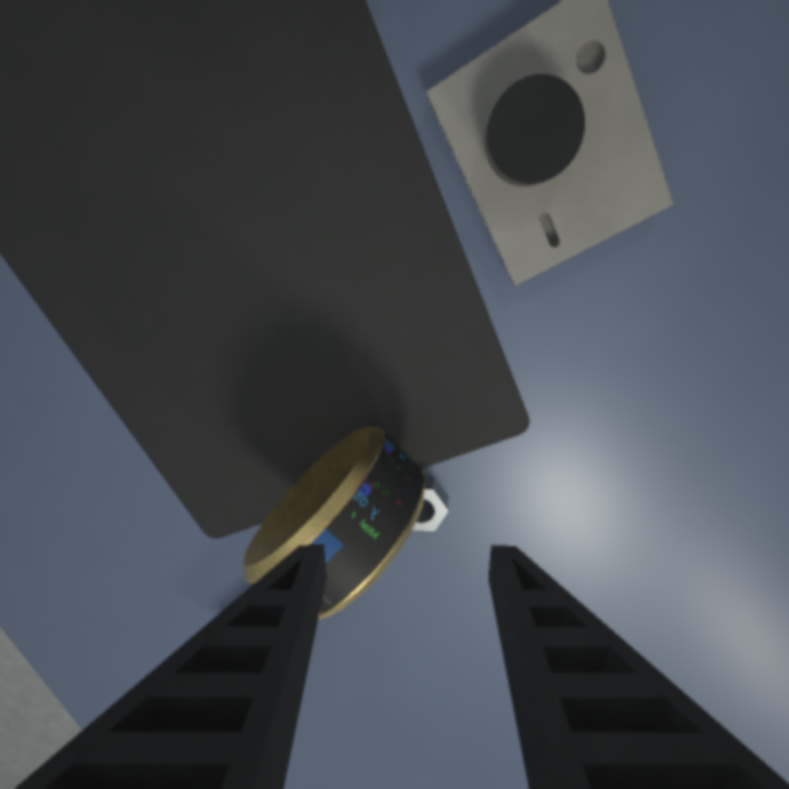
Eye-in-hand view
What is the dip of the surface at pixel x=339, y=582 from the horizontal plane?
14 degrees.
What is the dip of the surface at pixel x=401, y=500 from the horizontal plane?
67 degrees.
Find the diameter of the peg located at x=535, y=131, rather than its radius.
3 cm.
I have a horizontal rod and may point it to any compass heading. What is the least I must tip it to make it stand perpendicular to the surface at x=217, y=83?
90 degrees.
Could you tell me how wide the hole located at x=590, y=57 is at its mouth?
1 cm.
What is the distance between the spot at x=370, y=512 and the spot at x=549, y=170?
14 cm.
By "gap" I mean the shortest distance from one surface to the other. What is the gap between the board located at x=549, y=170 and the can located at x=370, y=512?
8 cm.
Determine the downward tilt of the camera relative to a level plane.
67 degrees.
